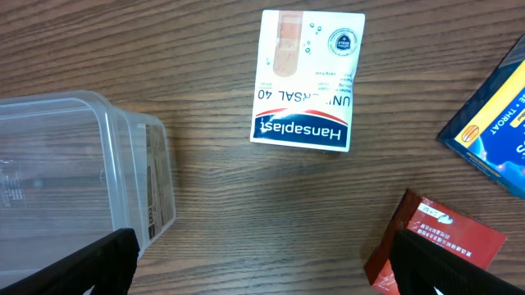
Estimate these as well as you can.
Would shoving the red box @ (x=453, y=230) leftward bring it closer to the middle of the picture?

Yes

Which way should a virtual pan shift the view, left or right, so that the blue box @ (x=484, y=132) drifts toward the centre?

Right

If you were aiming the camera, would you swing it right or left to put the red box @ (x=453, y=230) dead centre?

Right

